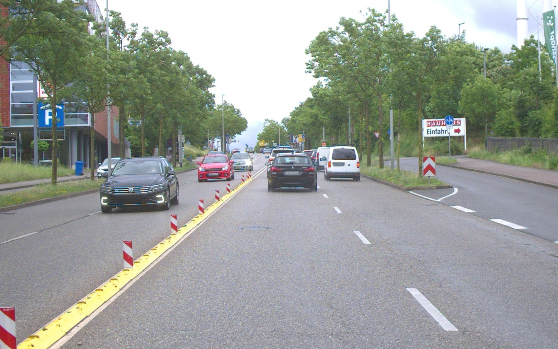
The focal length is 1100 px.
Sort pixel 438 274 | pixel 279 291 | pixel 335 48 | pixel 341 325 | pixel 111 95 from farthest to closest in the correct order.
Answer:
1. pixel 335 48
2. pixel 111 95
3. pixel 438 274
4. pixel 279 291
5. pixel 341 325

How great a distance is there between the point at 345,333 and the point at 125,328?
194 centimetres

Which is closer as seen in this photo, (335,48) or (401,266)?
(401,266)

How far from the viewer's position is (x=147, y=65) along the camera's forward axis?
62461 mm

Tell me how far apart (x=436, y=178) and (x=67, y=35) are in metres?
15.6

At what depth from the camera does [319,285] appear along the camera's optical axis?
41.6 feet

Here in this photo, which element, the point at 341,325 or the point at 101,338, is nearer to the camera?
the point at 101,338

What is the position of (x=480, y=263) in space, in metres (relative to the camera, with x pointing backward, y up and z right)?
(-15.32, -1.24, 2.82)

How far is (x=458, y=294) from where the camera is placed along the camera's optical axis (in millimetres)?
12142

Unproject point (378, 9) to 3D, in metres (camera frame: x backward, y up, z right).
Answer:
(-65.41, 9.79, 5.95)

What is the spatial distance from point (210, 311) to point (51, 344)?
2.32 meters

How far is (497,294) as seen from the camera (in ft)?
39.3

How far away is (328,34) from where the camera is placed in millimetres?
63552

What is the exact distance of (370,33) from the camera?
2503 inches

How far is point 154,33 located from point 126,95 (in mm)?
8706

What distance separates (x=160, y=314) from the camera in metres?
10.5

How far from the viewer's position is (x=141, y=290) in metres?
12.4

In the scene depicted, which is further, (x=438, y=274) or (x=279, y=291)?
(x=438, y=274)

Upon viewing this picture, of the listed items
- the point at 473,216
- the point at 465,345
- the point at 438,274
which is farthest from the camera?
the point at 473,216

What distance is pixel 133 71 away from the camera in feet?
204

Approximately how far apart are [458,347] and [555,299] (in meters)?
3.16

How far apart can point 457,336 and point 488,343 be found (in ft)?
1.20

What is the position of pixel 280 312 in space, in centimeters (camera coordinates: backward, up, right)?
(-1064, -132, 2)
